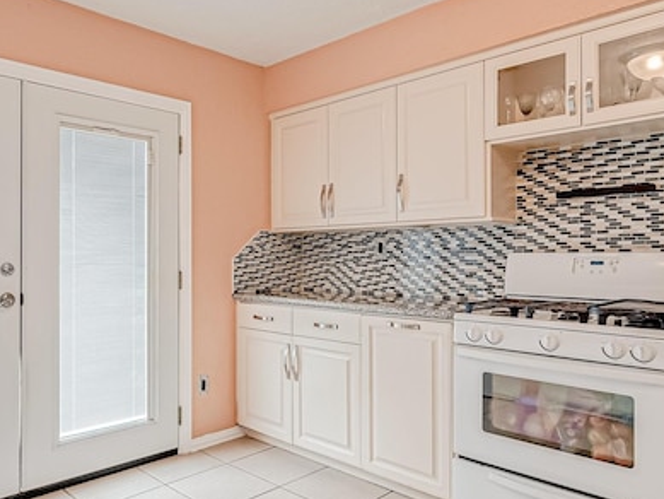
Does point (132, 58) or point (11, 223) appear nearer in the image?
point (11, 223)

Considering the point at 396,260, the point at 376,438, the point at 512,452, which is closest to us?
the point at 512,452

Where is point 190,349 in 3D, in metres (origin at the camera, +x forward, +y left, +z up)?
(3.20, 0.88, -0.62)

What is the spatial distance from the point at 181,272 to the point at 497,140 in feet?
6.26

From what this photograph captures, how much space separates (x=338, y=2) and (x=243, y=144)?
114cm

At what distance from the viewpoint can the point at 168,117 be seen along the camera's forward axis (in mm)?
3075

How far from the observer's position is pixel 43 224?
253 centimetres

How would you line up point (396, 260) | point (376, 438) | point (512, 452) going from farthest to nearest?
point (396, 260) > point (376, 438) > point (512, 452)

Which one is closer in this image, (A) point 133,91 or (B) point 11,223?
(B) point 11,223

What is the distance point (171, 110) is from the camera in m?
3.09

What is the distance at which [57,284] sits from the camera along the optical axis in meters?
2.59

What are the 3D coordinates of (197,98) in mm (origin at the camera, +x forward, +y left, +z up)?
(3268, 859, 953)

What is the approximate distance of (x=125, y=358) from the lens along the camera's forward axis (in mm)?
2883

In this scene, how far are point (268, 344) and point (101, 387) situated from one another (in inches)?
39.5

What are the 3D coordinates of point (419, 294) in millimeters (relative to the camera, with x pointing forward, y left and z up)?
(3219, -507, -270)

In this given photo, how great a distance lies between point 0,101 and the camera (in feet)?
7.84

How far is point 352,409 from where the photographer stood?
2842 millimetres

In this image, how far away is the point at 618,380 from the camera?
6.51 ft

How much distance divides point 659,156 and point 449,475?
169 centimetres

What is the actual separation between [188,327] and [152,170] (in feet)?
3.20

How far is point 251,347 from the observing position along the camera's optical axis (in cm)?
340

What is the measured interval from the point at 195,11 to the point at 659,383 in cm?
270
